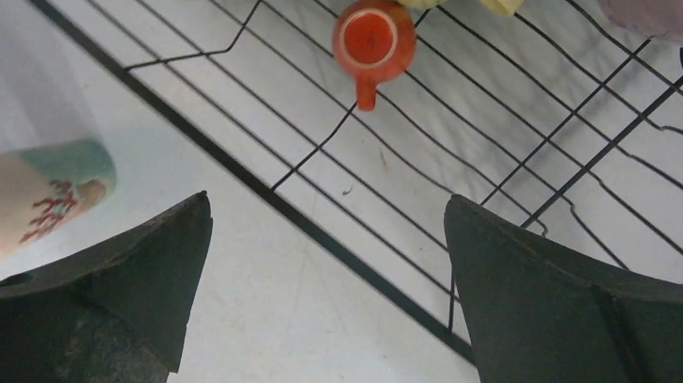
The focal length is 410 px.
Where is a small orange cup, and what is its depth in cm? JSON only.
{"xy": [373, 30], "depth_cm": 26.9}
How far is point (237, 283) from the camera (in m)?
0.44
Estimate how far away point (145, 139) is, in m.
0.42
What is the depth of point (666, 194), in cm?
31.7
